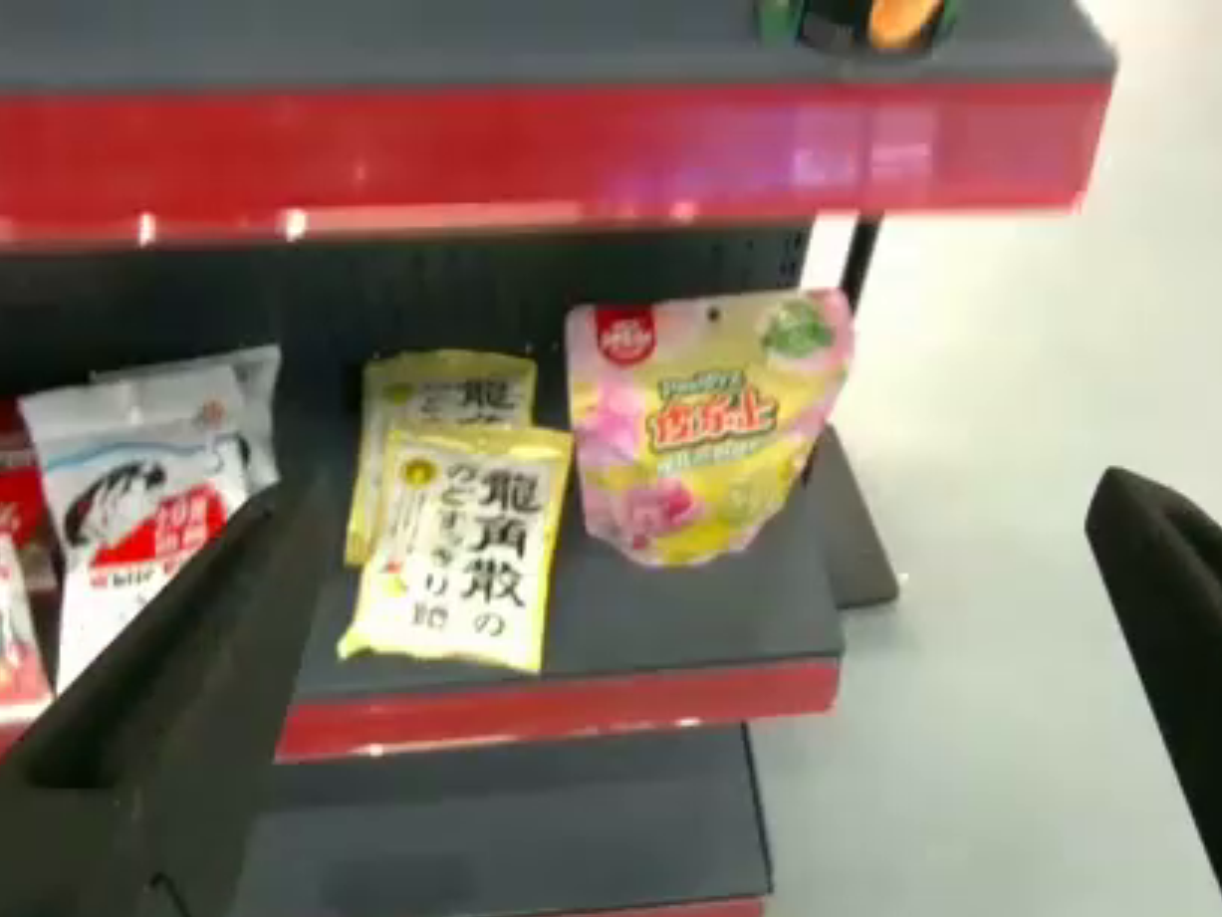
Does a 20 centimeters opening suffice to grasp the yellow packet located at (461, 551) across its width? Answer: Yes.
In this image, is the pink-green pouch located at (706, 419) narrower than 9 centimeters? Answer: No.
How far do you reckon the yellow packet located at (461, 551) is from the pink-green pouch located at (706, 419)? Answer: 18.9 centimeters.
